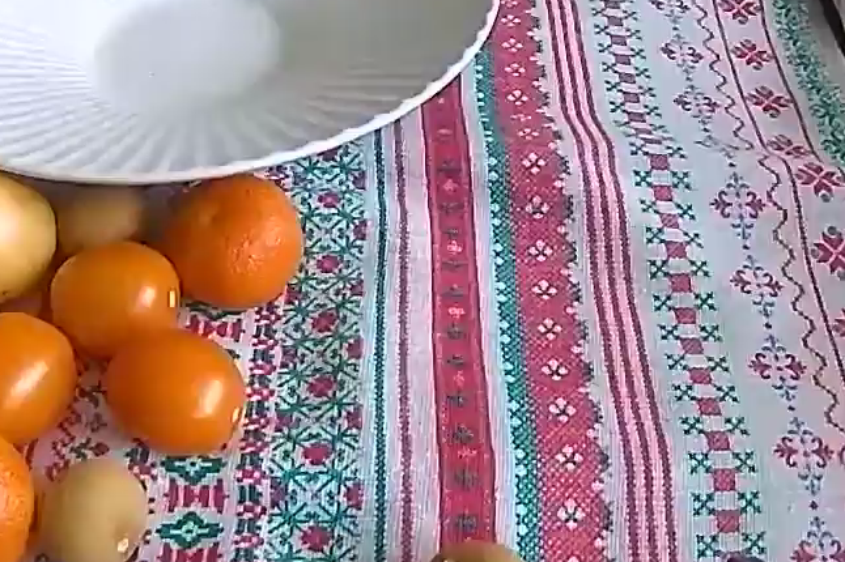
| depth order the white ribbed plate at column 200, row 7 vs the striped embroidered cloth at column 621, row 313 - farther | white ribbed plate |
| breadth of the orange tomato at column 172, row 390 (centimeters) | 3.6 |
